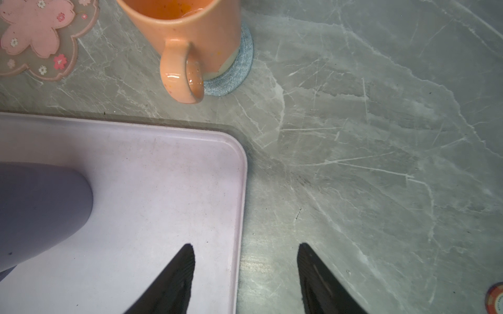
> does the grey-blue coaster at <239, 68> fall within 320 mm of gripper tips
yes
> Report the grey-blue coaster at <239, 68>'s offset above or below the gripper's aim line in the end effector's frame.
up 76 mm
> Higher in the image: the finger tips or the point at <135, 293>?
the finger tips
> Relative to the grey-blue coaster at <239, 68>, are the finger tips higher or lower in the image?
lower
